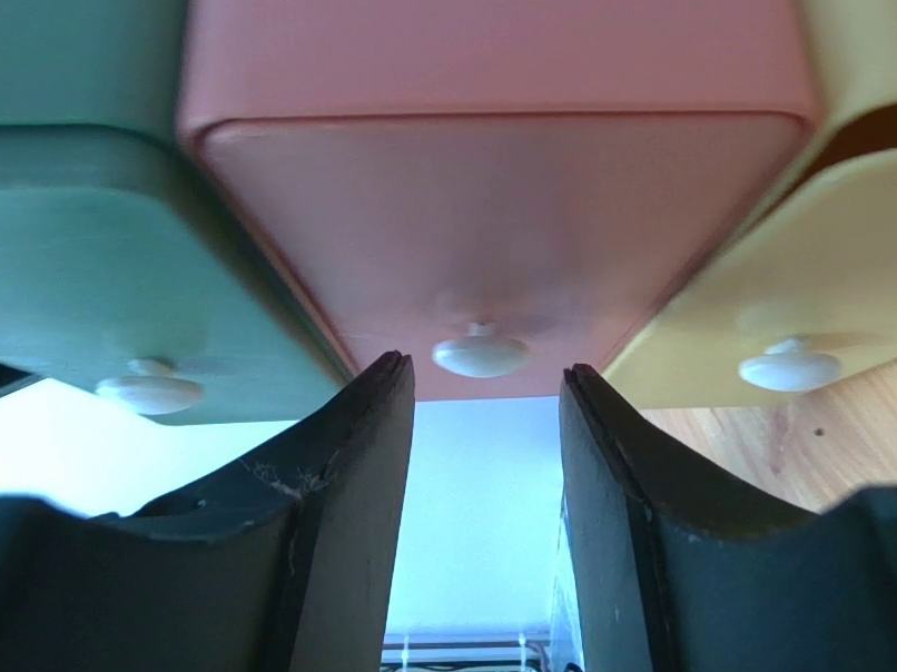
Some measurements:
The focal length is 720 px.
**Question:** How far should the end effector advance along its axis to be level with the white knob located at (790,368) in millimeters?
**Answer:** Approximately 7 mm.

**Question:** With respect to the gripper, is the white knob located at (790,368) located on the left or on the right?
**Answer:** Right.

**Question:** how far from the pink drawer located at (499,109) are the gripper tips right now
[millimeters]
**Answer:** Approximately 83 mm.

